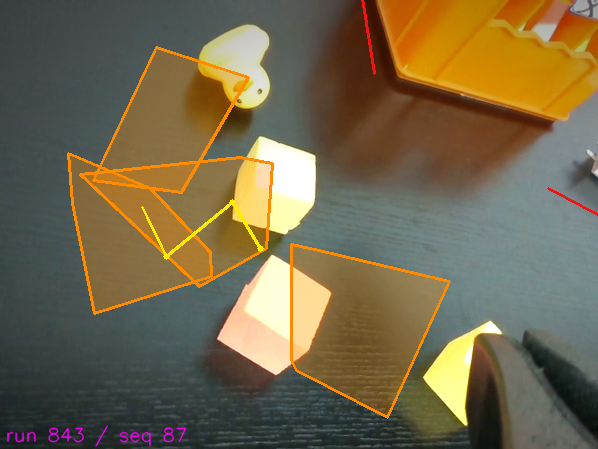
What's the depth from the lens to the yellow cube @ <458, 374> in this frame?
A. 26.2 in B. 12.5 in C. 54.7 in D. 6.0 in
B
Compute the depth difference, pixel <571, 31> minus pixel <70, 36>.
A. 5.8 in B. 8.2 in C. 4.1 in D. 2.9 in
A
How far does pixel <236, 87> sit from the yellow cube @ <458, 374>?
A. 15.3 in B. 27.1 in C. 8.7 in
C
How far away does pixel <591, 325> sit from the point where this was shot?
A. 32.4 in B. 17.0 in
B
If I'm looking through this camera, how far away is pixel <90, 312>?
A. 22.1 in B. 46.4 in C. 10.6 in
C
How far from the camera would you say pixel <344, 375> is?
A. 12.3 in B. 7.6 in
A
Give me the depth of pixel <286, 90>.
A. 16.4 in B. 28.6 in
A
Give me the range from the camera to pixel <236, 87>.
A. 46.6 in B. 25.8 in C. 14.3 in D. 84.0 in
C
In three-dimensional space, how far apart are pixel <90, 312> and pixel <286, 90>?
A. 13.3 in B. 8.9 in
B
